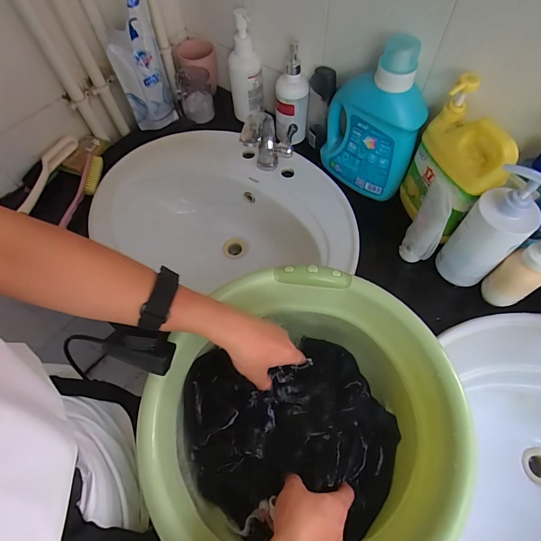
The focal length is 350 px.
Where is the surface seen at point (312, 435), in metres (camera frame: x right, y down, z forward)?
(0.051, 0.201, 0.420)

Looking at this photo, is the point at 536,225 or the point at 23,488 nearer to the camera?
the point at 23,488

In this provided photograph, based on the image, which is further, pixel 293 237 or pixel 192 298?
pixel 293 237

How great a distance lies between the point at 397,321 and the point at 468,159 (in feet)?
0.90

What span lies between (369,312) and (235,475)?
0.840 ft

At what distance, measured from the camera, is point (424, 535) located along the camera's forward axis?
327 mm

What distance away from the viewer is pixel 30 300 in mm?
321

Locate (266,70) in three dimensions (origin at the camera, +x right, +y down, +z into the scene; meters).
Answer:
(-0.009, -0.436, 0.753)

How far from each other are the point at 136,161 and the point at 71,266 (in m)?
0.48

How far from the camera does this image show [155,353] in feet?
1.18

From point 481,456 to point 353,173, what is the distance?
1.920ft

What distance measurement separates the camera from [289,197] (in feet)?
2.42

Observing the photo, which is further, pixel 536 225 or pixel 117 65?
pixel 117 65

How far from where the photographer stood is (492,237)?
49.0 cm

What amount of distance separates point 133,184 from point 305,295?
48.1 cm

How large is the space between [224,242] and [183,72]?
1.281 feet

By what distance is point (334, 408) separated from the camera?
44.4cm

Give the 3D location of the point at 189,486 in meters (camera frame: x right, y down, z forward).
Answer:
(-0.094, 0.250, 0.398)

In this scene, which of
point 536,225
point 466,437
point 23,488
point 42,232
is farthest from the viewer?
point 536,225

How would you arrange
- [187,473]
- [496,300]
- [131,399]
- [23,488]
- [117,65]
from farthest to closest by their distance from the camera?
[117,65] > [496,300] > [131,399] > [187,473] > [23,488]

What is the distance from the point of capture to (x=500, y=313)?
572 mm

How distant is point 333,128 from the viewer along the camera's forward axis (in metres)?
0.69

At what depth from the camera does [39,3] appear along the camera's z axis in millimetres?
581
